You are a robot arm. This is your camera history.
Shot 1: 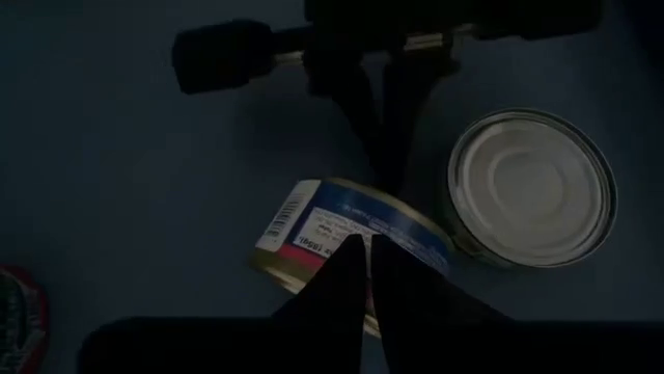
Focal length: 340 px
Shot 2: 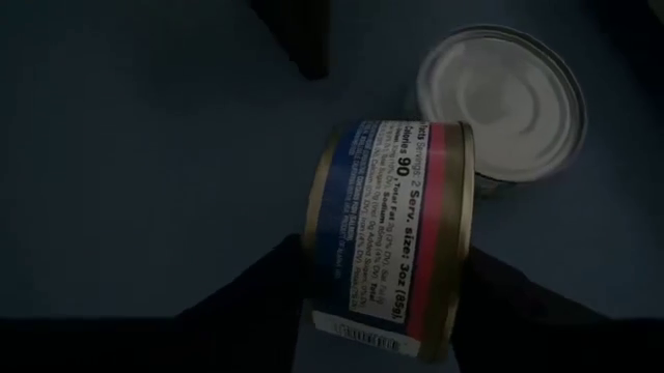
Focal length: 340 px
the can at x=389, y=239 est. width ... 4.2 cm
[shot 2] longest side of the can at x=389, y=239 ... 6.5 cm
